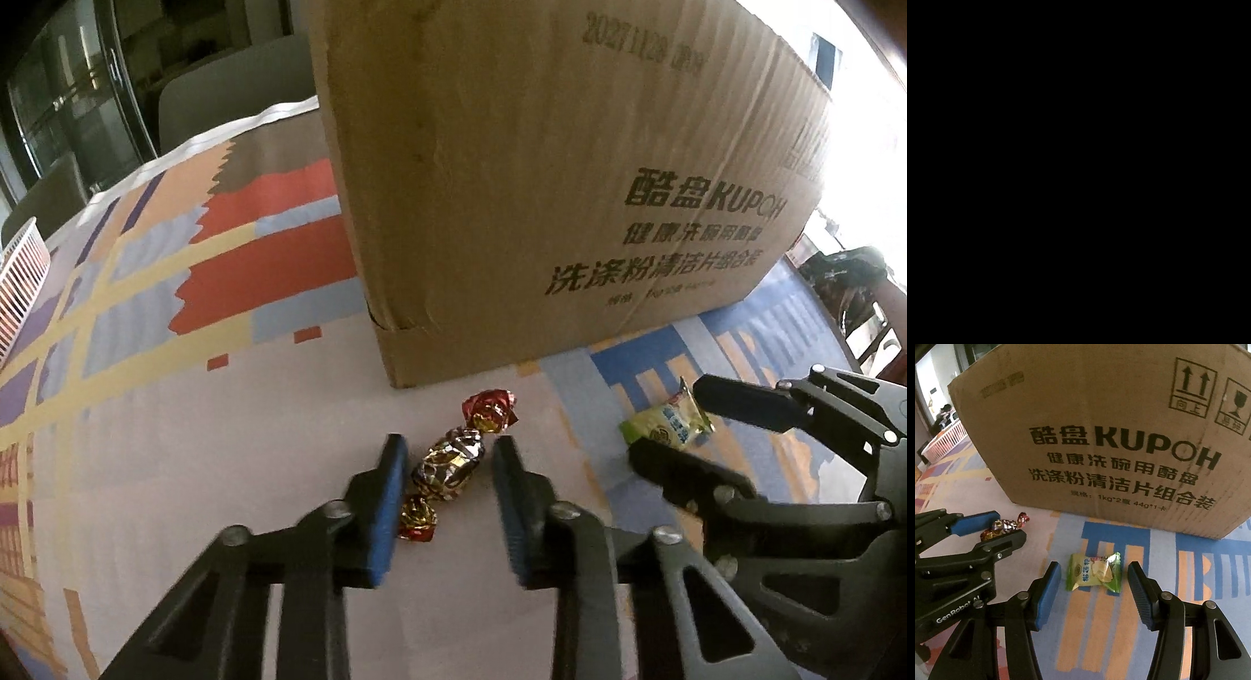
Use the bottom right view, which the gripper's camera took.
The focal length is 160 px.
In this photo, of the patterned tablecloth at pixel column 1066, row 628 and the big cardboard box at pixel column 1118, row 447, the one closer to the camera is the big cardboard box.
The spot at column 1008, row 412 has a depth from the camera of 7.0 cm.
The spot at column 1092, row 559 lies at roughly 11.6 cm from the camera.
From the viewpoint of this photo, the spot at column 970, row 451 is 31.1 cm away.
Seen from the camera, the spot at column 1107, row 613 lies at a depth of 10.2 cm.
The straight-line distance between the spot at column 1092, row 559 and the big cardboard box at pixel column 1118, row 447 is 8.0 cm.
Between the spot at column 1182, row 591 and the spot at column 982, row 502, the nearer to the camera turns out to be the spot at column 1182, row 591.
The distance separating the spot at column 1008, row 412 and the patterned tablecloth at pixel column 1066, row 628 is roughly 15.2 cm.
